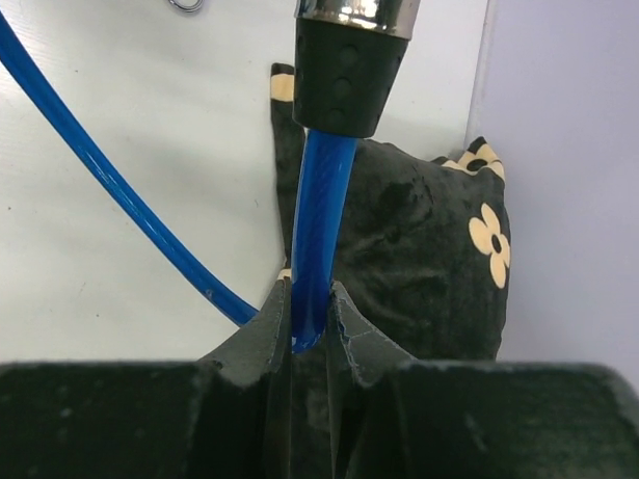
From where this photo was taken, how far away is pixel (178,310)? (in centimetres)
46.0 cm
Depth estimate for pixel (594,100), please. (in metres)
0.575 m
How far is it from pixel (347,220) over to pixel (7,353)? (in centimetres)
35.3 cm
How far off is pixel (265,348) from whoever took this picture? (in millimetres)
85 mm
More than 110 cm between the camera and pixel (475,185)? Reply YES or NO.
NO
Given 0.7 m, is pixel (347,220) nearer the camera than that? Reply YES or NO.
YES
